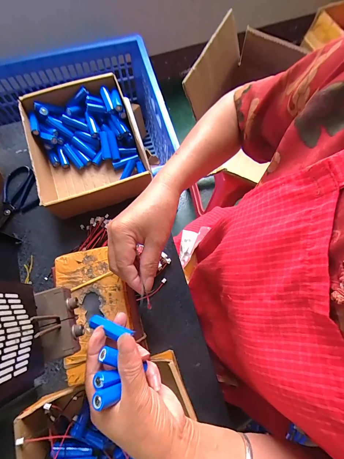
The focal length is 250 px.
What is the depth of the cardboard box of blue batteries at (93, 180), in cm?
43.2
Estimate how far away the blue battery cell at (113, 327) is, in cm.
24.4
